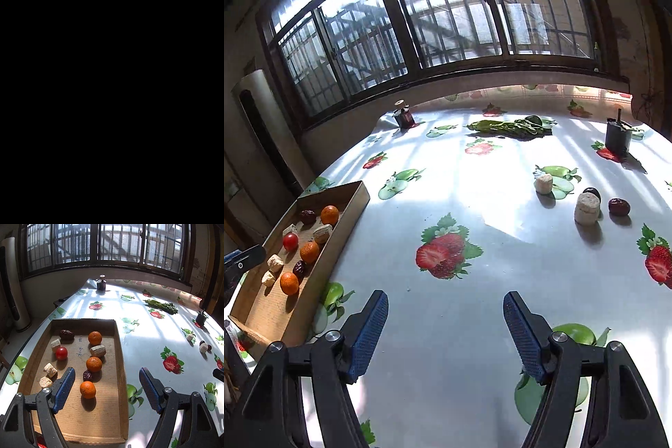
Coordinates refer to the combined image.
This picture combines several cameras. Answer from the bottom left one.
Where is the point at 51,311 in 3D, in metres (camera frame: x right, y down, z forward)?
(-1.011, -0.429, 1.550)

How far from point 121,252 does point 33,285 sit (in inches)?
56.15

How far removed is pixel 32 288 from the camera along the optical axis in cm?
124.6

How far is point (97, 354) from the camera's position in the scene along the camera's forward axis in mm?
231

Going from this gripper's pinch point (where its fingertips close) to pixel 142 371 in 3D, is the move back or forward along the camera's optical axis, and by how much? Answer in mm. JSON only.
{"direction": "back", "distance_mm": 24}

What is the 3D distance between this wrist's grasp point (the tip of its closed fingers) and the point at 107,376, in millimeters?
95

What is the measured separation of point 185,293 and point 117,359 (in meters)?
0.73

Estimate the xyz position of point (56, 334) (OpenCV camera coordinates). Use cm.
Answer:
(-17.1, -0.6, 29.6)

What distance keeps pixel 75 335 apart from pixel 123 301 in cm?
31.7

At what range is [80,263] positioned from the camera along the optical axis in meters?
1.17

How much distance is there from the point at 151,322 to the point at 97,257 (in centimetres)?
130.1

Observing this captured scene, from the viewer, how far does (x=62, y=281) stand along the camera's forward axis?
1.22 metres

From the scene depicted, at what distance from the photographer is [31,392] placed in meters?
0.15

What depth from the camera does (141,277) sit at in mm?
1127

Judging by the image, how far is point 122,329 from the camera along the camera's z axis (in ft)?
1.11

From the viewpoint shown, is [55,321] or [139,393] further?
[55,321]

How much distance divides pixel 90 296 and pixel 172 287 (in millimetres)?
1176

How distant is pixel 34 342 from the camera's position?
244mm

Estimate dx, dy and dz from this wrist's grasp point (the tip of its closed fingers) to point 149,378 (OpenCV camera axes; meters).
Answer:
(0.042, 0.000, -0.038)

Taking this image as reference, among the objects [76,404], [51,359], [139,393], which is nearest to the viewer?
[76,404]

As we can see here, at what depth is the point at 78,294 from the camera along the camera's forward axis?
1.740 feet

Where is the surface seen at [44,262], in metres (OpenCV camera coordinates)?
(-1.067, -1.212, 1.146)

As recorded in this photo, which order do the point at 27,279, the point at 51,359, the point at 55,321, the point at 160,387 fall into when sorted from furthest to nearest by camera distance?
the point at 27,279 → the point at 55,321 → the point at 51,359 → the point at 160,387

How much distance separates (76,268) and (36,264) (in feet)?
3.04

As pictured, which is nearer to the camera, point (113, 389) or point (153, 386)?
point (153, 386)

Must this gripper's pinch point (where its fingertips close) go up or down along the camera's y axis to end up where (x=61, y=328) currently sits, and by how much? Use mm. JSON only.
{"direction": "up", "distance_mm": 65}

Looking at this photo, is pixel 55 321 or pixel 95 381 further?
pixel 55 321
